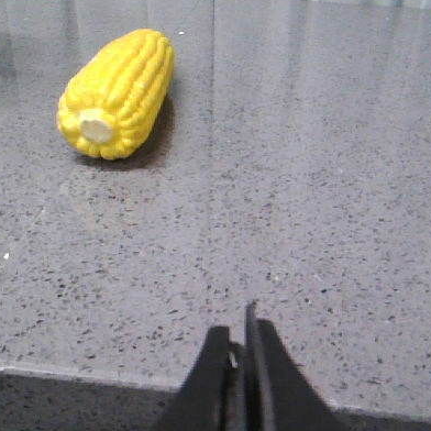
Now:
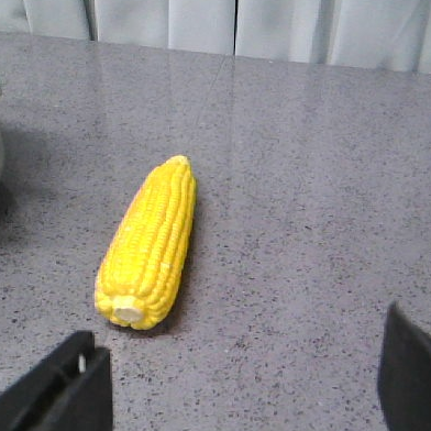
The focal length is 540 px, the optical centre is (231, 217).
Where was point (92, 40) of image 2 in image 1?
out of view
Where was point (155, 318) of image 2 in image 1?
[128, 140]
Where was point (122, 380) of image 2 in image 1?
[90, 200]
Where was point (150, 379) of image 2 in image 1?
[122, 200]
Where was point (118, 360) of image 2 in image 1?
[86, 186]
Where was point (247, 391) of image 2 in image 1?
[236, 209]
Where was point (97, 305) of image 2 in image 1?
[60, 126]
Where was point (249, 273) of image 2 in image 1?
[234, 128]
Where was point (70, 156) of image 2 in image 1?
[38, 50]
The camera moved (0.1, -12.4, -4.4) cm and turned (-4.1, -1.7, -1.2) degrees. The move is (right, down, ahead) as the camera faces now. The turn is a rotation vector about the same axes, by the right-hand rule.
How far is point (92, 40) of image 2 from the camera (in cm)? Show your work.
In image 1: out of view, so can't triangulate
Depth ≈ 75.6 cm
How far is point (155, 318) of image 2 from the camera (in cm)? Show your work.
In image 1: (128, 140)
Lens distortion: small
Without the rotation = (128, 140) rotated by (4.1, 1.7, 1.2) degrees = (145, 99)
Shift in y = 99 - 318 = -219 px
Pixels from centre = 99 - 217 = -118 px
Depth = (focal length · move down - pixels from centre · move ahead) / shift = (540 · (-12.4) - (-118) · (-4.4)) / (-219) = (-6696 - 519.2) / (-219) = -7215.2 / (-219) = 32.9 cm
